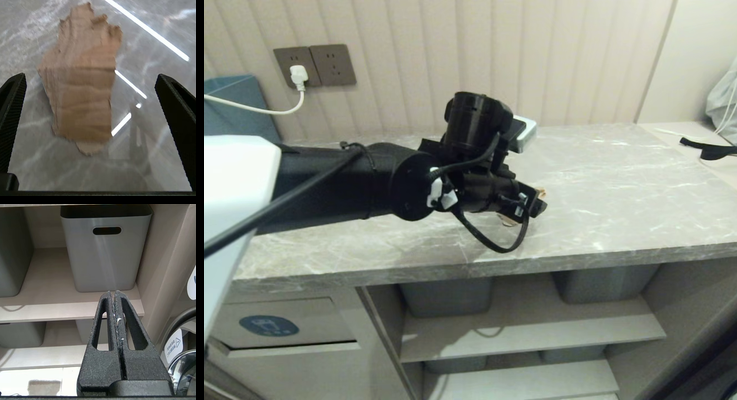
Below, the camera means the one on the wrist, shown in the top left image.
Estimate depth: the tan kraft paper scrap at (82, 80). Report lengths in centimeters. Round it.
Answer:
It's 14 cm away.
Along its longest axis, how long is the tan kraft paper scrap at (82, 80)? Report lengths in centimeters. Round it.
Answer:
Around 11 cm long.
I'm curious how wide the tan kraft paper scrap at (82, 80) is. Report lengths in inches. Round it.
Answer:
My estimate is 2 in.
